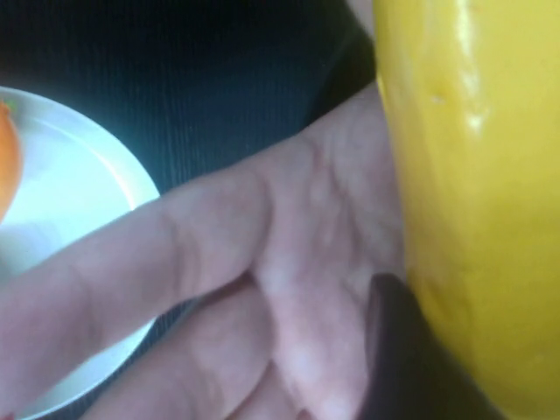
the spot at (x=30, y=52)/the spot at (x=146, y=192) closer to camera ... the spot at (x=30, y=52)
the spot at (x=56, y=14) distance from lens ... 0.271 meters
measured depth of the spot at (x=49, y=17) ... 0.270 meters
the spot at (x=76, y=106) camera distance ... 0.287 meters
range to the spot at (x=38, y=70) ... 0.273 meters
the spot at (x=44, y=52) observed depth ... 0.273 meters
